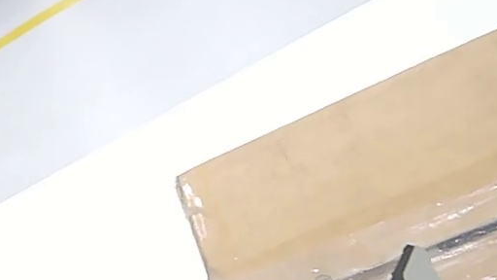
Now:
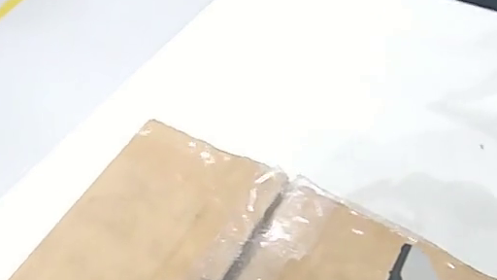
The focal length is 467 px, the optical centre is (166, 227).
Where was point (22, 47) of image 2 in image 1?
out of view
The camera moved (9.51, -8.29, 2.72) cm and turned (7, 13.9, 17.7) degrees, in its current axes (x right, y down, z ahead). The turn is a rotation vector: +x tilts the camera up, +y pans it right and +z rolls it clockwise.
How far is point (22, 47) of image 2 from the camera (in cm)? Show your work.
Match in image 1: out of view, so can't triangulate
Depth: about 190.2 cm
